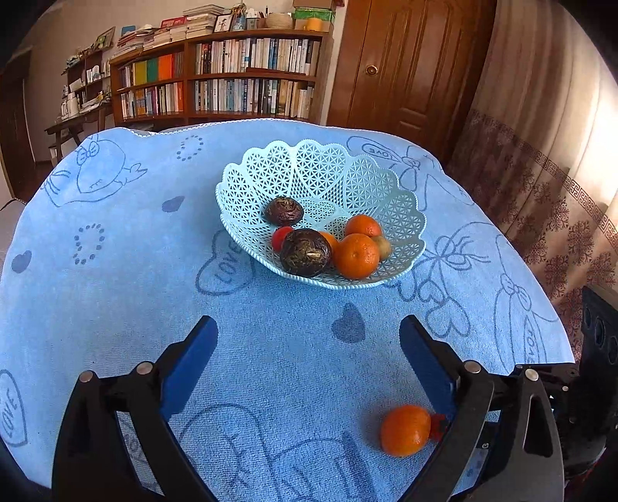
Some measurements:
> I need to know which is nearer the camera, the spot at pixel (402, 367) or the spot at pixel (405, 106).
That would be the spot at pixel (402, 367).
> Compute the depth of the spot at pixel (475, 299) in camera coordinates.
23.3 cm from the camera.
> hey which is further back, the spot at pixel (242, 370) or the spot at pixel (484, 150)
The spot at pixel (484, 150), I'd say.
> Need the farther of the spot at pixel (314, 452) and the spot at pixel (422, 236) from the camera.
The spot at pixel (422, 236), by depth.
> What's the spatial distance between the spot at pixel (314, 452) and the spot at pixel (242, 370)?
About 8.1 cm apart.
